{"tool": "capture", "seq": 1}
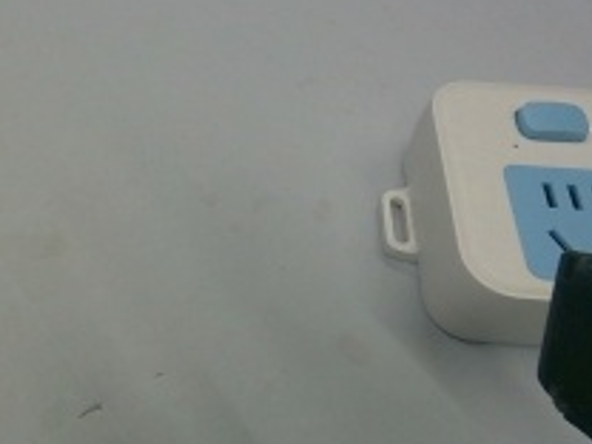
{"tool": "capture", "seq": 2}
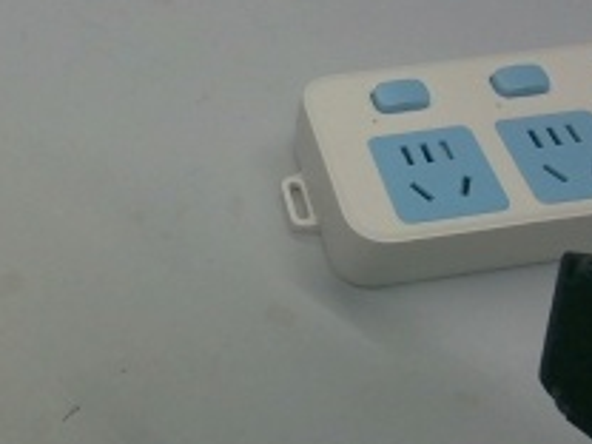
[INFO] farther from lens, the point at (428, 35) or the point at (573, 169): The point at (428, 35).
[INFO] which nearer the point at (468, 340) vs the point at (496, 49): The point at (468, 340).
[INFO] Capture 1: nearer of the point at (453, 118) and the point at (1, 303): The point at (1, 303).
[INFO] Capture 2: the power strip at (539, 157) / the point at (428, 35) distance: 10.2 cm.
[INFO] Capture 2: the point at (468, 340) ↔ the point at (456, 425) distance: 2.8 cm.
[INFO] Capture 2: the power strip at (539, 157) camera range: 20.8 cm.
